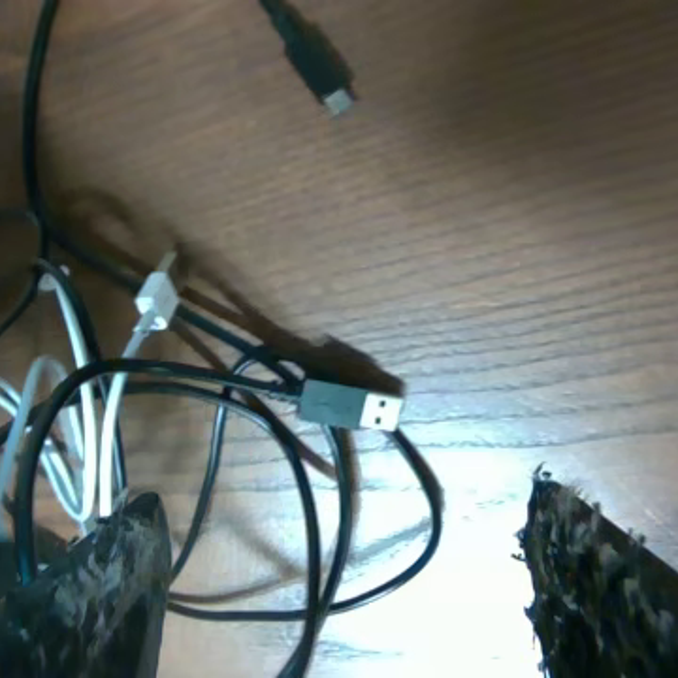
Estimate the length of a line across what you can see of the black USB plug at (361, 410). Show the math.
Physical size ≈ 3.5 cm
Edges: (298, 398), (400, 418)
Size in pixels = √((400 − 298)² + (418 − 398)²) = 104 px
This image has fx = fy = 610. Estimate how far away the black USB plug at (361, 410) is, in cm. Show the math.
Distance from the camera = focal length × physical size ÷ size in pixels = 610 × 3.5 ÷ 104 = 20.5 cm
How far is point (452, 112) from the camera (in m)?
0.185
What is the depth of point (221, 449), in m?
0.223
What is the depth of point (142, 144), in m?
0.211
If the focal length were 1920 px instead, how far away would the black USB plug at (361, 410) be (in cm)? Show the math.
Distance from the camera = focal length × physical size ÷ size in pixels = 1920 × 3.5 ÷ 104 = 64.6 cm
